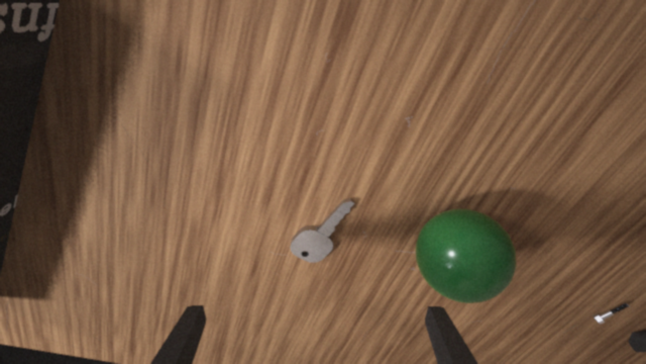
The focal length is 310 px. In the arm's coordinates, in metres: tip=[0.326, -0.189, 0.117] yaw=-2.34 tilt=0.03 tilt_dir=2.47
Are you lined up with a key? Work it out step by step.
Key: at (319, 235)
Where the gripper would land: (316, 238)
Error right in the picture ≈ 0.001 m
Error up in the picture ≈ 0.003 m
Picture right, in the arm's axes = (cos(yaw), sin(yaw)) = (cos(-2.34), sin(-2.34)) = (-0.696, -0.718)
Picture up, in the arm's axes = (-sin(yaw), cos(yaw)) = (0.718, -0.696)
Move = error right × picture right + error up × picture up = 0.001 × (-0.696, -0.718) + 0.003 × (0.718, -0.696) = (0.001, -0.003) m
New position = tip + move = (0.326, -0.189) + (0.001, -0.003) = (0.327, -0.192) m
Length of the move = √(0.001² + (-0.003)²) = 0.003 m
Lined up (within 0.02 m)? 0.003 < 0.02, so yes
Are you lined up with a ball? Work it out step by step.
Ball: at (465, 256)
Where the gripper would land: (316, 238)
Error right in the picture ≈ 0.056 m
Error up in the picture ≈ 0.018 m, ignoring height (the point only appears below the landing spot because of the viewpoint)
Picture right, in the arm's axes = (cos(yaw), sin(yaw)) = (cos(-2.34), sin(-2.34)) = (-0.696, -0.718)
Picture up, in the arm's axes = (-sin(yaw), cos(yaw)) = (0.718, -0.696)
Move = error right × picture right + error up × picture up = 0.056 × (-0.696, -0.718) + 0.018 × (0.718, -0.696) = (-0.026, -0.053) m
New position = tip + move = (0.326, -0.189) + (-0.026, -0.053) = (0.300, -0.242) m
Length of the move = √((-0.026)² + (-0.053)²) = 0.059 m
Lined up (within 0.02 m)? 0.059 ≥ 0.02, so no
